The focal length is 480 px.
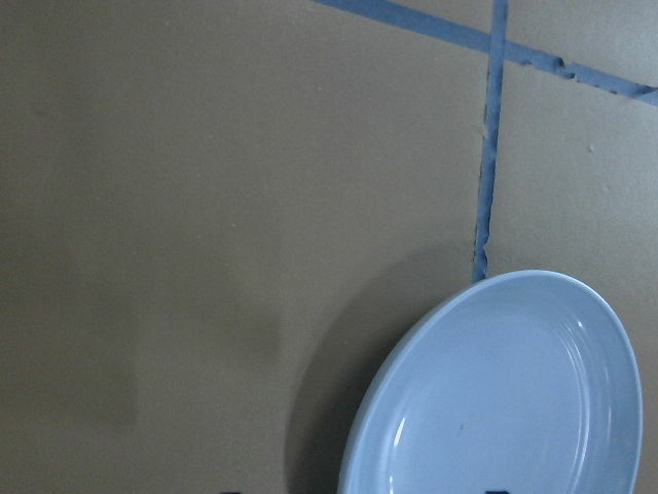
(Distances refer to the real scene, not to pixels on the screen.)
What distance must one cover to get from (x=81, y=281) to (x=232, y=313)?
0.182 feet

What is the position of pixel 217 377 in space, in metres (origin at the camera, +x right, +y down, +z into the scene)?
(-0.044, 0.050, 0.190)

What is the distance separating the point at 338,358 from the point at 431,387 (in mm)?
51

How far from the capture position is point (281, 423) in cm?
20.3

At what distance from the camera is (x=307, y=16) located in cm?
19.8

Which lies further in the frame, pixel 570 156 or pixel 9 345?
pixel 570 156

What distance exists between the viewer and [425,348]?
221 millimetres

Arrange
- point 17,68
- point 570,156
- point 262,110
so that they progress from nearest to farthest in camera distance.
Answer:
point 17,68, point 262,110, point 570,156

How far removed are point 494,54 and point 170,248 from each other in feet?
0.608

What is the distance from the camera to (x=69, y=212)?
0.536ft

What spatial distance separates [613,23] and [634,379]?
211mm

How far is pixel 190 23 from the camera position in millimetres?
178

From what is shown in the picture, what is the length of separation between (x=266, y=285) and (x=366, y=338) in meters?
0.055

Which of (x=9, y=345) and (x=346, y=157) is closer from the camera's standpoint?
(x=9, y=345)

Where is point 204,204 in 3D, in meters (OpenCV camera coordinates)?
(-0.048, -0.017, 0.183)

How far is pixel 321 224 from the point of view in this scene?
206 millimetres

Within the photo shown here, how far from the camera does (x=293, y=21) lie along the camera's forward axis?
0.640 feet

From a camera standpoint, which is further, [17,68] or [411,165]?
[411,165]

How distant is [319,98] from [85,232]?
10.5 centimetres

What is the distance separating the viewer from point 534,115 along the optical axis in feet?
0.849

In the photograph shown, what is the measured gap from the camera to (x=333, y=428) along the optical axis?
0.704 ft

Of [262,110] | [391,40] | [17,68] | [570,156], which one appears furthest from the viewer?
[570,156]

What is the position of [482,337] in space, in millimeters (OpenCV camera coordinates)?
(78, 44, 244)
